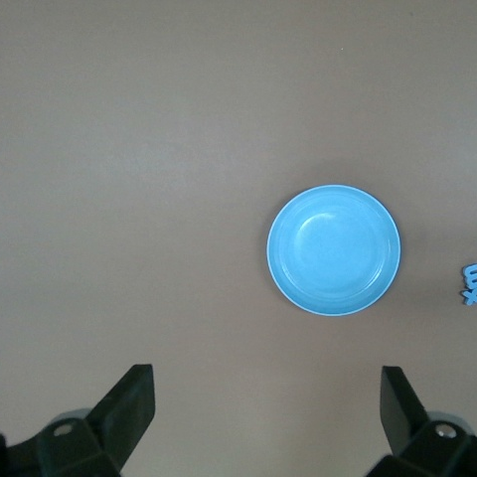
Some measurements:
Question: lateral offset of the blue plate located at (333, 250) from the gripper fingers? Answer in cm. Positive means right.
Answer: +7.5

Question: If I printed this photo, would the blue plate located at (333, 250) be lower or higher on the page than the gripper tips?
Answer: higher

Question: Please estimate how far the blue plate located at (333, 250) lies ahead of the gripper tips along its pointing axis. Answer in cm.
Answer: 43.6

